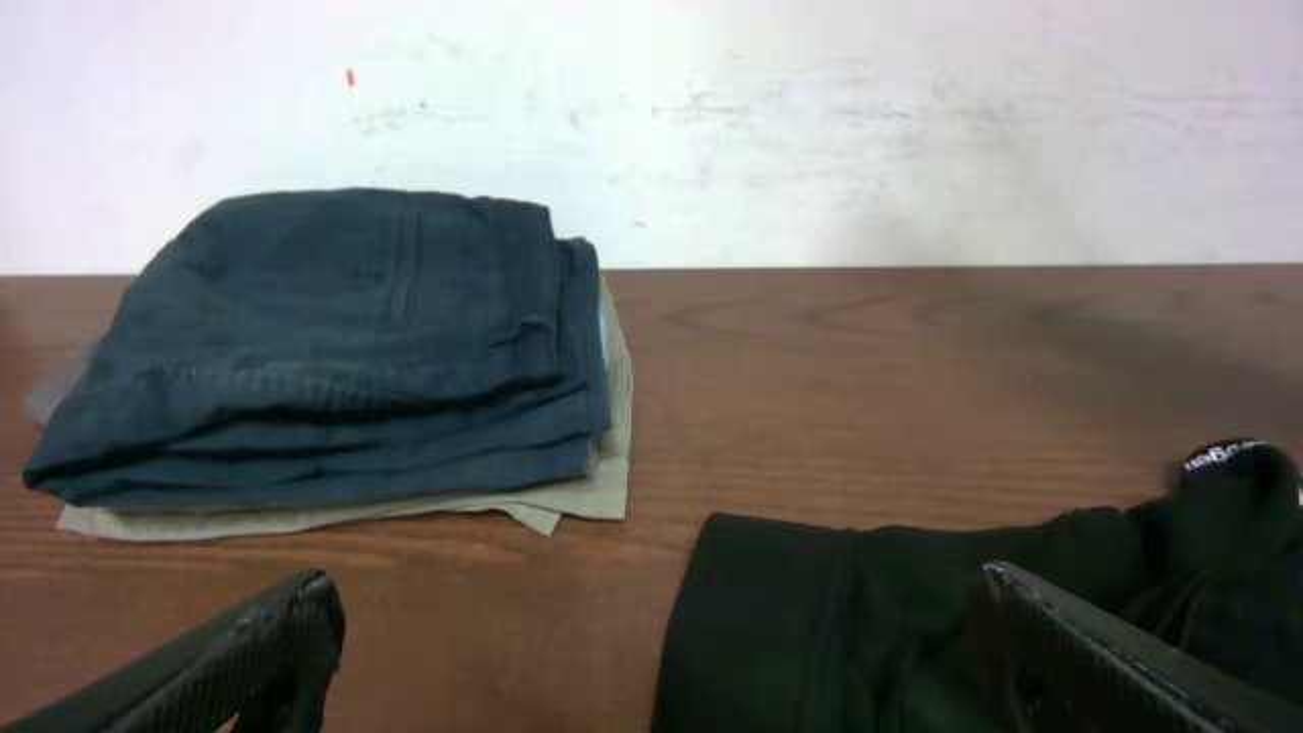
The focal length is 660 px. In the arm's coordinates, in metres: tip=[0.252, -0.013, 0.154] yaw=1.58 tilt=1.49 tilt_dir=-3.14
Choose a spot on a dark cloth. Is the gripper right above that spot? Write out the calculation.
Dark cloth: pixel (347, 357)
Going straight down, the gripper lands: below the image
Gap right in the image ≈ -0.151 m
Gap up in the image ≈ 0.221 m
Image right, in the arm's axes = (cos(yaw), sin(yaw)) = (cos(1.58), sin(1.58)) = (-0.009, 1.000)
Image up, in the arm's axes = (-sin(yaw), cos(yaw)) = (-1.000, -0.009)
Move = gap right × image right + gap up × image up = -0.151 × (-0.009, 1.000) + 0.221 × (-1.000, -0.009) = (-0.220, -0.153) m
Goal = tip + move = (0.252, -0.013) + (-0.220, -0.153) = (0.032, -0.166) m
Length of the move = √((-0.220)² + (-0.153)²) = 0.268 m
Lined up (within 0.02 m)? 0.268 ≥ 0.02, so no
